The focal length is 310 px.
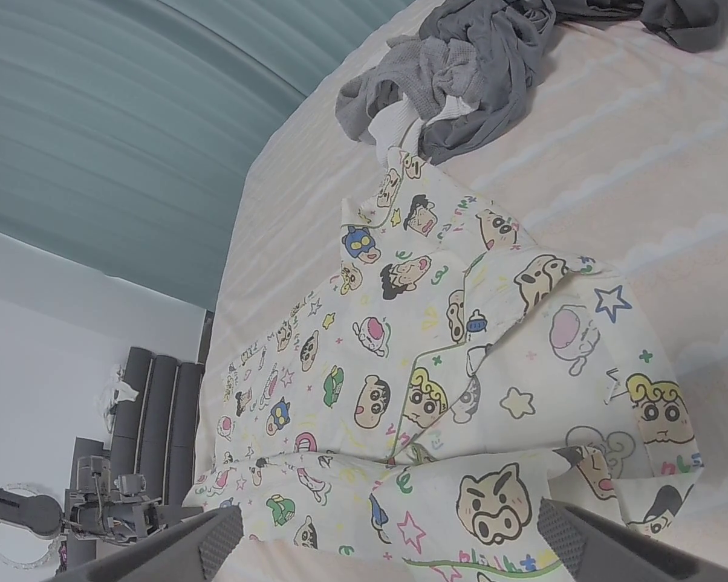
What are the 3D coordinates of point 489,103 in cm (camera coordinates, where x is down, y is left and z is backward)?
(-21.0, -13.2, -31.2)

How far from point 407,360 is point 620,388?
0.17 meters

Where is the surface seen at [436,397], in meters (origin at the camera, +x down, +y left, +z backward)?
(0.082, -0.057, -0.230)

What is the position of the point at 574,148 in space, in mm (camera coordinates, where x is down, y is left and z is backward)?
(-137, -186, -245)

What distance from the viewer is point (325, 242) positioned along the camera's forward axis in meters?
0.50

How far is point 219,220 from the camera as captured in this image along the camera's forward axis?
1.81 m

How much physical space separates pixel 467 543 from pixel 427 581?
5.4 cm

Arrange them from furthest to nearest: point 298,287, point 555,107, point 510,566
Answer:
point 298,287, point 555,107, point 510,566

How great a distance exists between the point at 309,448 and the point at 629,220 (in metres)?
0.37

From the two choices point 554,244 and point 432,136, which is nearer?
point 554,244

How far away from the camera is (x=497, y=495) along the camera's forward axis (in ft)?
0.40

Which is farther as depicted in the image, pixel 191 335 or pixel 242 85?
pixel 191 335

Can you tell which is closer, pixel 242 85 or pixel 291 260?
pixel 291 260

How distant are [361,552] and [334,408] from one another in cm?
14.5

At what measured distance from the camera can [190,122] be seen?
1339 mm

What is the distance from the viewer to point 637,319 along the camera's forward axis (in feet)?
0.51

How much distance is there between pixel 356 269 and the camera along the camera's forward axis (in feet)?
1.24

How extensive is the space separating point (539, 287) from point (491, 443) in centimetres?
11.2

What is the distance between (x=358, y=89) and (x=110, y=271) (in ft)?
7.26

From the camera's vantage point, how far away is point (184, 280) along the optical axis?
83.10 inches

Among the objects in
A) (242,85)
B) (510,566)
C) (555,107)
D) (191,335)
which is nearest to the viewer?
(510,566)

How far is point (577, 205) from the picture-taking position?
0.731 ft

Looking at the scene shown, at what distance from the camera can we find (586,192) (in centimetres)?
22.1
